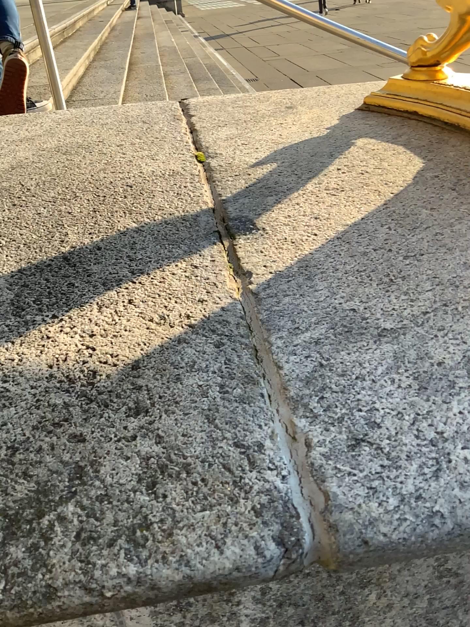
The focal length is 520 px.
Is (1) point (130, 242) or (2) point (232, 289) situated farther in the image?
(1) point (130, 242)

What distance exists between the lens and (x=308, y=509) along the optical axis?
1.16 feet

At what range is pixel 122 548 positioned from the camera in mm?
339

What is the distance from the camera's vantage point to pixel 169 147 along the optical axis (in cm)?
105

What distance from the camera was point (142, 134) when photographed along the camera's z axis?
3.79 feet

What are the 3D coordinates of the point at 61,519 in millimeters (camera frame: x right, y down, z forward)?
(-118, 145, 355)

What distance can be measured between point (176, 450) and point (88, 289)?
265mm

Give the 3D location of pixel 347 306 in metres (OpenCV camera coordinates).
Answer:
(0.12, 0.00, 0.54)

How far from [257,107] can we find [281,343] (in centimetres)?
98

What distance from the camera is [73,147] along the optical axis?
1.09 metres

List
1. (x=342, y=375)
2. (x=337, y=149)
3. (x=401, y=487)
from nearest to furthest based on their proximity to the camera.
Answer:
(x=401, y=487) < (x=342, y=375) < (x=337, y=149)

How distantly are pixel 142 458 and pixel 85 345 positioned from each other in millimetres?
159

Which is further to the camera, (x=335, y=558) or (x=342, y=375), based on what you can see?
(x=342, y=375)

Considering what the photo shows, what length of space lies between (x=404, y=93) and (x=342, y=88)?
36 cm

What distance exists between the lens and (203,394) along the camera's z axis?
445 millimetres

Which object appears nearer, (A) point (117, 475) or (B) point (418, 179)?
(A) point (117, 475)

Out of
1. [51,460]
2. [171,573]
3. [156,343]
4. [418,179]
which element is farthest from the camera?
[418,179]

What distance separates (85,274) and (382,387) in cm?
37

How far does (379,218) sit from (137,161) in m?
0.48

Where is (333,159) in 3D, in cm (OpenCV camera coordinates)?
(17, -26, 90)

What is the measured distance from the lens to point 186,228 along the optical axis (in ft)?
2.33

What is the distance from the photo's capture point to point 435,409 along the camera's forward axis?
0.42 m

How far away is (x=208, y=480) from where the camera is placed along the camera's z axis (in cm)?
38
